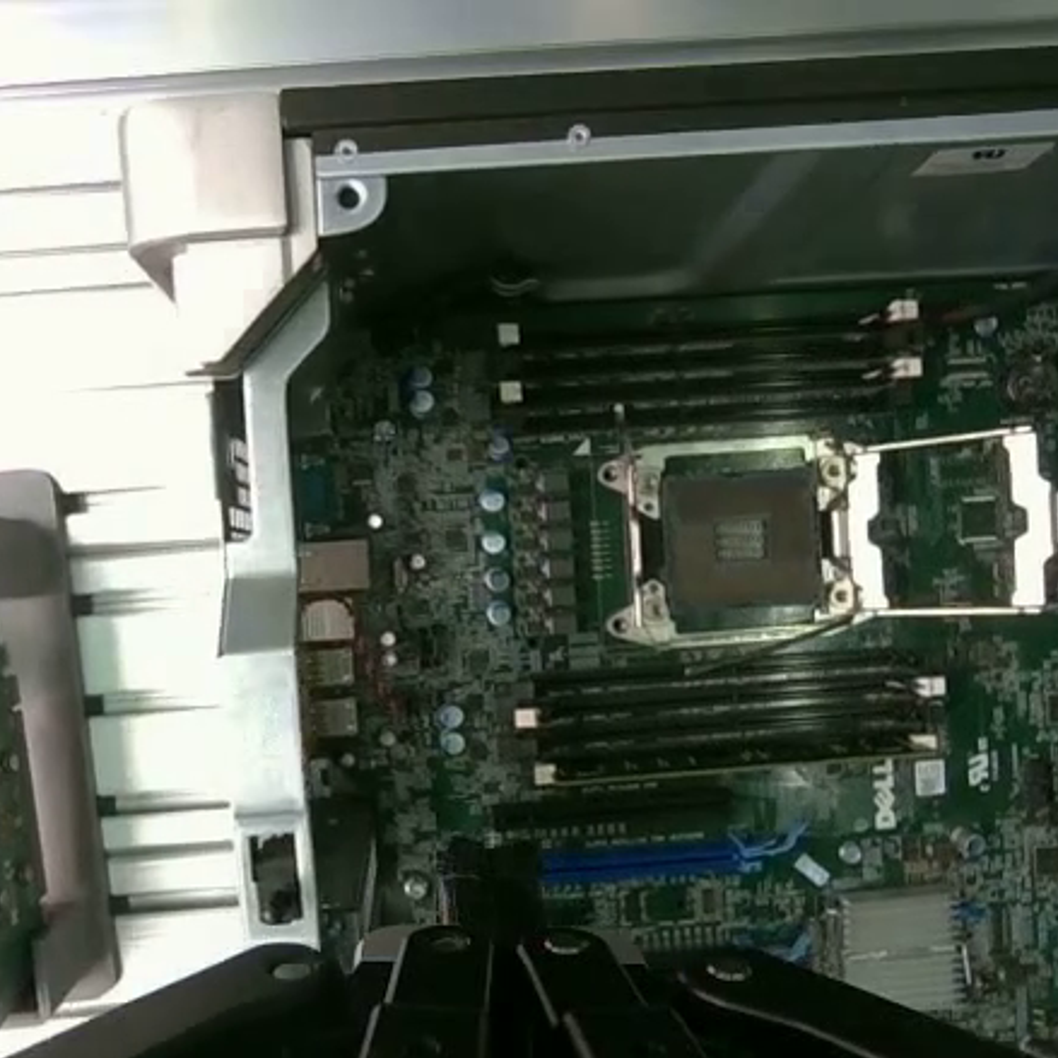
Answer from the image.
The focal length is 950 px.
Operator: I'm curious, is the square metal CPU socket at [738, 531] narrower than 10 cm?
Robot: Yes
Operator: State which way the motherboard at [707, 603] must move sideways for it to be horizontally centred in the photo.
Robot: Left
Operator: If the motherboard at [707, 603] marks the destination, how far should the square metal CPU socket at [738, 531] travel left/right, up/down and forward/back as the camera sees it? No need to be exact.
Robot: 1 cm to the left, 3 cm down and 0 cm forward
